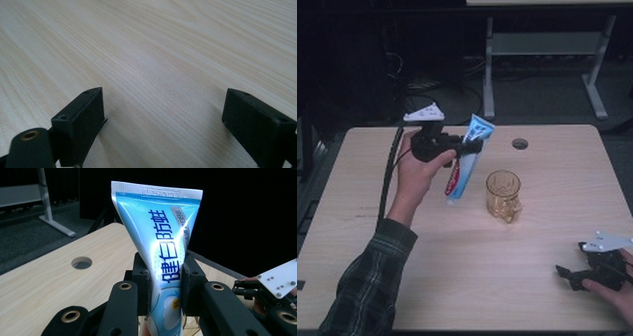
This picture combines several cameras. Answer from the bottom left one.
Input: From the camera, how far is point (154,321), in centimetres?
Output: 8.5
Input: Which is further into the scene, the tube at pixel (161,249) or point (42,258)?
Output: point (42,258)
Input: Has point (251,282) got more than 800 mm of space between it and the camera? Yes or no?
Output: No.
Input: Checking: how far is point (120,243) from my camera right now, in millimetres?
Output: 493
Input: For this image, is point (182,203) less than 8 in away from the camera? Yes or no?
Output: Yes.
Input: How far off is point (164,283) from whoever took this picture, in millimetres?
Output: 84
